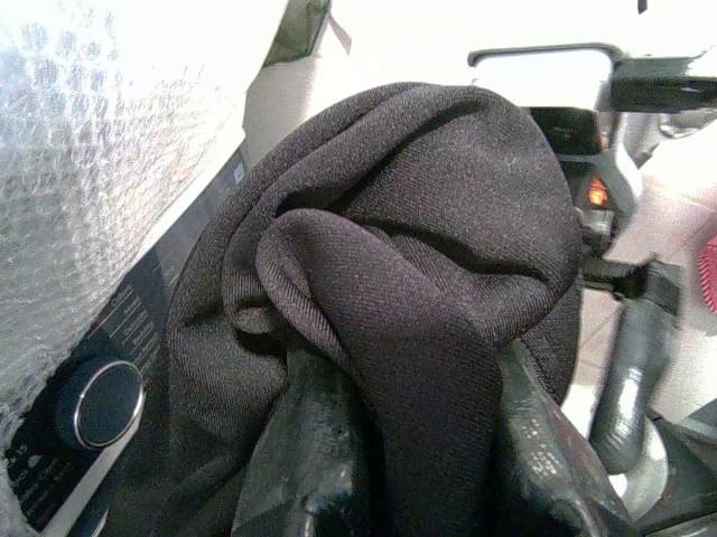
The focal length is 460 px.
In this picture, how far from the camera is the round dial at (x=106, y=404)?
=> 0.249 meters.
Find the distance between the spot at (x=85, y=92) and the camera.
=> 0.133 meters.
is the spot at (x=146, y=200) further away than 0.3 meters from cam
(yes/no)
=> No.
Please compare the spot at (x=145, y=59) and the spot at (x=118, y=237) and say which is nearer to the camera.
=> The spot at (x=145, y=59).
